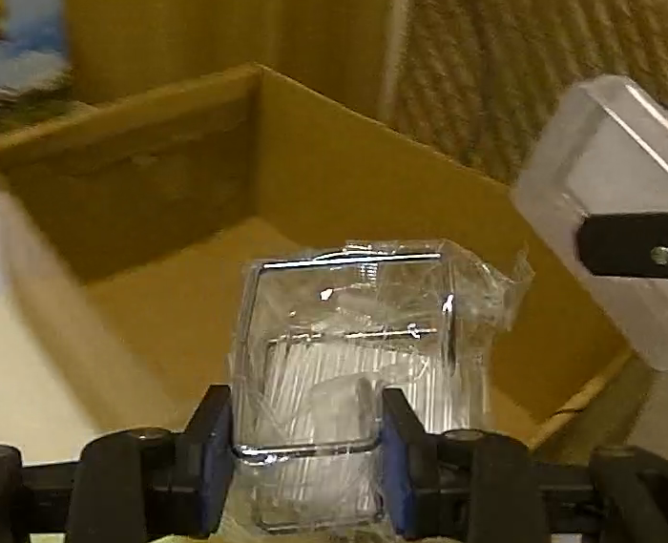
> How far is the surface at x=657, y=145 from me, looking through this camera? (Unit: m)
0.20 metres
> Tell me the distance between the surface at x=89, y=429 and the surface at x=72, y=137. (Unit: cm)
18 centimetres
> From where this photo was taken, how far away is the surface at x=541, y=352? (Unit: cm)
39 centimetres
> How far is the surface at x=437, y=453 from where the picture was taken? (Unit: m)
0.11 metres
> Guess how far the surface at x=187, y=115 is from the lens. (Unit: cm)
47 centimetres
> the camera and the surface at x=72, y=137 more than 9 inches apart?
Yes
